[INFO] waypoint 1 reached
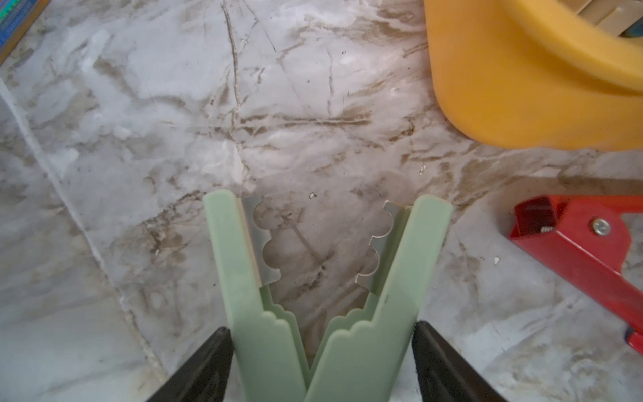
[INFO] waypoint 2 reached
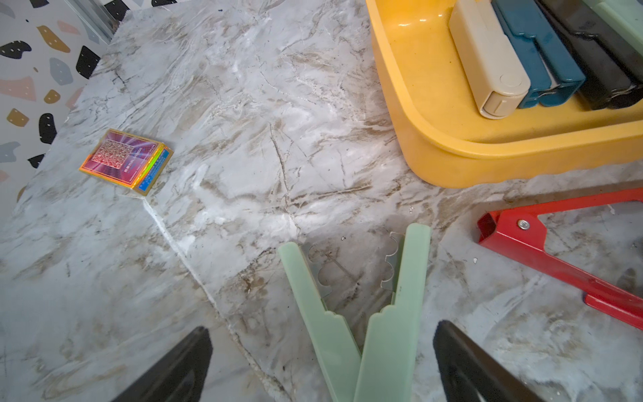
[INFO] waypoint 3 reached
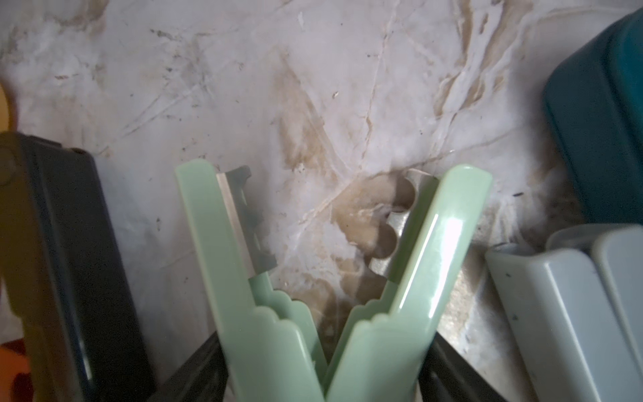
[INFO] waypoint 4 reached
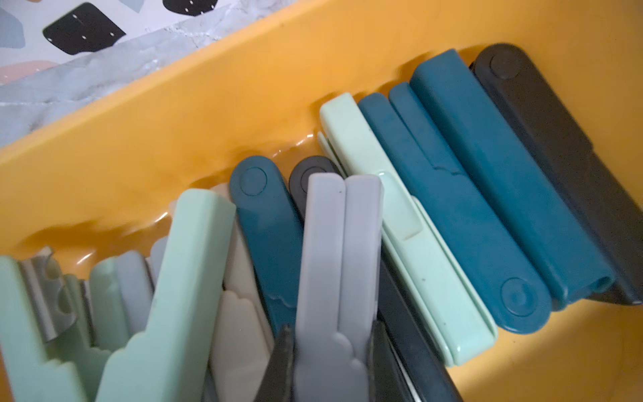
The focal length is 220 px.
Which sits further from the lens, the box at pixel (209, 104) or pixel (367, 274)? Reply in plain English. Probably the box at pixel (209, 104).
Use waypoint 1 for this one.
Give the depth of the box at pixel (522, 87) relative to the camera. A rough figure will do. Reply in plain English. The depth is 0.08 m.
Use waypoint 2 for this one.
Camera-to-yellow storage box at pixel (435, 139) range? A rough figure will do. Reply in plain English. The depth is 0.14 m.
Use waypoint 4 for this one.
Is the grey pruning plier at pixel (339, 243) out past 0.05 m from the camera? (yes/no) Yes.
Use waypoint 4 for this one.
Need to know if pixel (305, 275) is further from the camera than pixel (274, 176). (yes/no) No.
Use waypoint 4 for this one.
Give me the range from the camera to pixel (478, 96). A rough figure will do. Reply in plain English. 0.12 m.
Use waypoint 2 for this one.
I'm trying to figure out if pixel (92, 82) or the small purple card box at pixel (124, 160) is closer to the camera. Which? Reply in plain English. The small purple card box at pixel (124, 160) is closest.
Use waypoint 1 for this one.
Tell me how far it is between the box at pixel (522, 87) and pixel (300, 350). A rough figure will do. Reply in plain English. It comes to 0.13 m.
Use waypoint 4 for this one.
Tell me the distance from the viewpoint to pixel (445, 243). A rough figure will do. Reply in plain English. Roughly 0.11 m.
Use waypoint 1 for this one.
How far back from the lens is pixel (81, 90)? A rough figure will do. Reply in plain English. Depth: 0.14 m.
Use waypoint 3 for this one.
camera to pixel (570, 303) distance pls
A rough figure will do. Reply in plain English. Maybe 0.07 m.
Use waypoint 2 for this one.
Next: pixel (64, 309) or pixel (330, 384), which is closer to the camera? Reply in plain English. Pixel (330, 384) sits closer.
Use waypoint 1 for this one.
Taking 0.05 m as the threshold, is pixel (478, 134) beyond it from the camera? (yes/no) Yes.
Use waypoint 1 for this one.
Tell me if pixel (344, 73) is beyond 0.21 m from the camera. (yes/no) No.
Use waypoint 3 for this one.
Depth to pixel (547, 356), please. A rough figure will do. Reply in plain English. I'd estimate 0.07 m.
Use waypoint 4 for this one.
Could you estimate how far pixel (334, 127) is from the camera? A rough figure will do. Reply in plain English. It's 0.12 m away.
